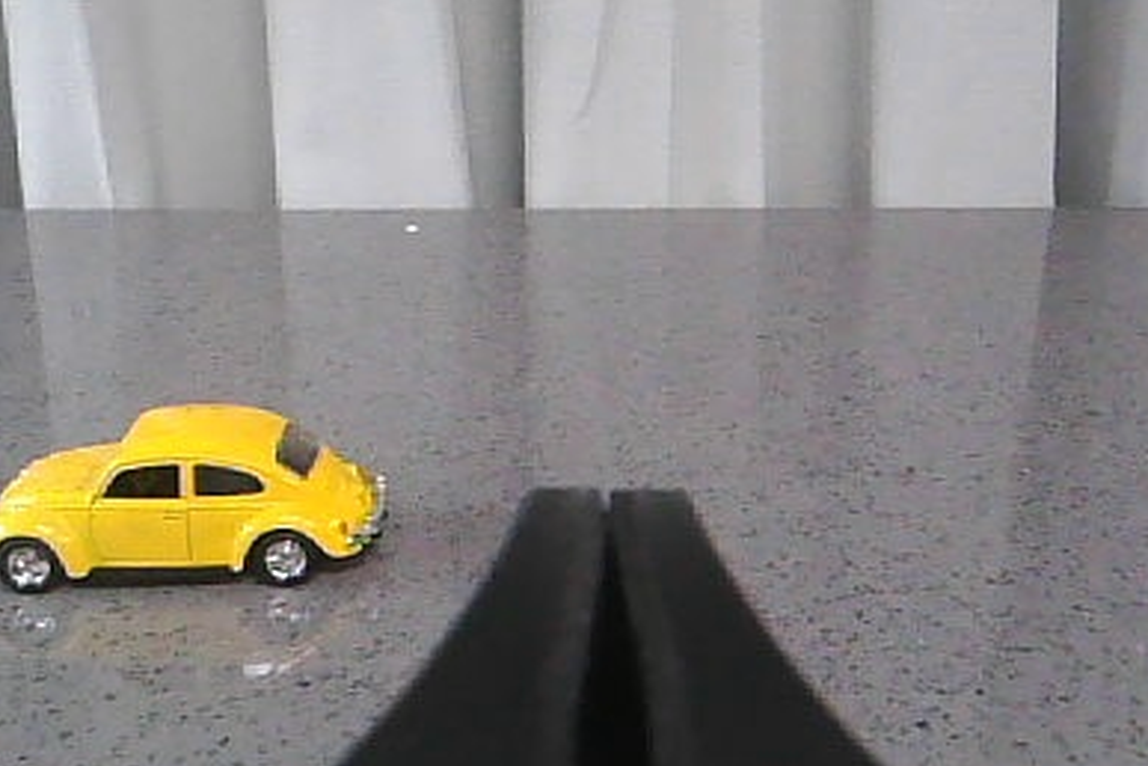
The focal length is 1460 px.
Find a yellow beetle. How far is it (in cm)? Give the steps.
Pixel: (209, 485)
Edge pixels: (172, 408), (178, 566)
Apparent size = sqrt((178 - 172)^2 + (566 - 408)^2) = 158 px
Actual size ≈ 4.5 cm
Distance from the camera = focal length * actual size / apparent size = 1460 * 4.5 / 158 = 41.6 cm
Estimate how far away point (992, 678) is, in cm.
35.8
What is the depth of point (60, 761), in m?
0.33
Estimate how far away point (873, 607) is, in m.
0.39
